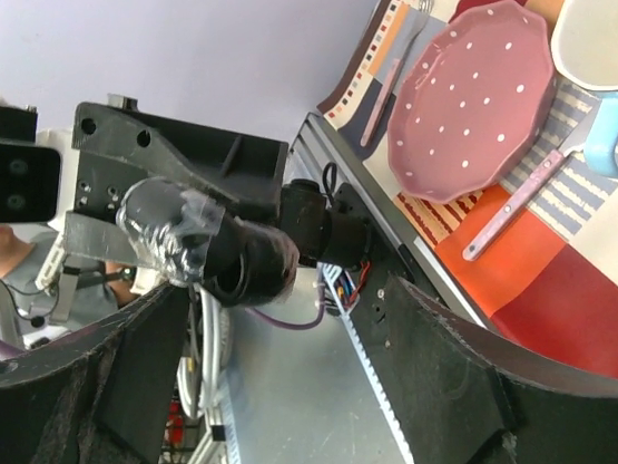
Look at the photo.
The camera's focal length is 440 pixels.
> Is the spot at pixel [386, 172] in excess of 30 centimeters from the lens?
yes
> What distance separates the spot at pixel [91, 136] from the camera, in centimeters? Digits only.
19.4
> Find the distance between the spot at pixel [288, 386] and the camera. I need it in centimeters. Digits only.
62.5
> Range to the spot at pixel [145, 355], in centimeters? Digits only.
9.9
